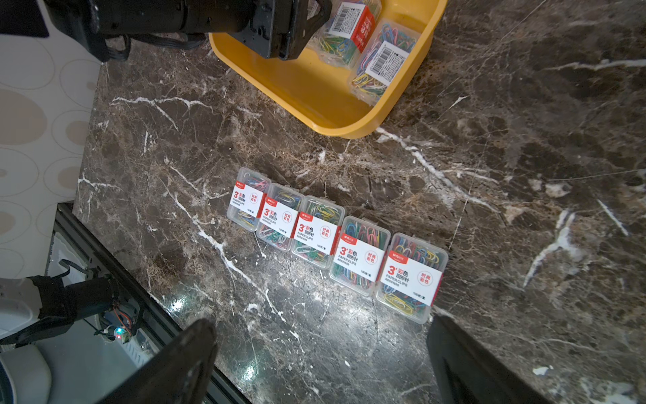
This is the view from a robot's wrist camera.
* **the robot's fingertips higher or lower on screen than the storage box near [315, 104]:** Lower.
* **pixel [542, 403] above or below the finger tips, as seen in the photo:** Below.
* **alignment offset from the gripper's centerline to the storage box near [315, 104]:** 11 mm left; 62 mm up.
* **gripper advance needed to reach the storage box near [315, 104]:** 238 mm.
